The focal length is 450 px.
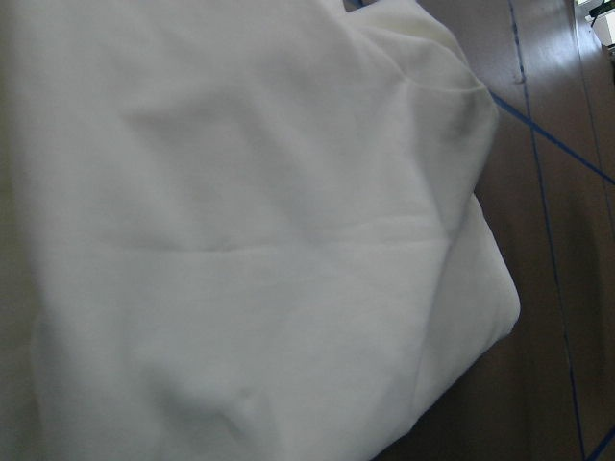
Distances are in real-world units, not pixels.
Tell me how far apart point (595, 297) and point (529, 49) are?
0.361m

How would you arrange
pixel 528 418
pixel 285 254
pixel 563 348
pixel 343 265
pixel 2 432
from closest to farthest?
pixel 2 432 → pixel 285 254 → pixel 343 265 → pixel 528 418 → pixel 563 348

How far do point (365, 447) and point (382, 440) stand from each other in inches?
0.58

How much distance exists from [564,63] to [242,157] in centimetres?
78.1

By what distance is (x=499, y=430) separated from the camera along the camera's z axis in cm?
34.4

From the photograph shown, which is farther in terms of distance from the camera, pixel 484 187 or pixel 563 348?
pixel 563 348

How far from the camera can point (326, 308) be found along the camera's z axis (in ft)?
0.666

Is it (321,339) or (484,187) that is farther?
(484,187)

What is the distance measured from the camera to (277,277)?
0.191 metres

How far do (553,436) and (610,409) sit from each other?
24.7cm

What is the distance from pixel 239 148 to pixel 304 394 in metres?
0.105

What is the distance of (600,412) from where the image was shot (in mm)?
556

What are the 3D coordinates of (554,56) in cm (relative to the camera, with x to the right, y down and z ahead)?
(39.7, -28.5, 71.7)

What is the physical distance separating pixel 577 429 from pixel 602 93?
837 mm

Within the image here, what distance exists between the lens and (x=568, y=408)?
471mm

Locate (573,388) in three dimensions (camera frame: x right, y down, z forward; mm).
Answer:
(296, 174, 496)

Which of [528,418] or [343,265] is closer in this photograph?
[343,265]

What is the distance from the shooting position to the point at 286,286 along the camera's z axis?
0.193 meters

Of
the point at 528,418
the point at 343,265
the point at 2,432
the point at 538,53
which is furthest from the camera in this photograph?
the point at 538,53

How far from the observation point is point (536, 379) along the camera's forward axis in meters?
0.418

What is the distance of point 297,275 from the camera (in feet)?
0.652

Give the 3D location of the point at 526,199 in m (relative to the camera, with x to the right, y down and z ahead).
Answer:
(0.238, -0.037, 0.487)

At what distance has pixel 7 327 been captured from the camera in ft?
0.418
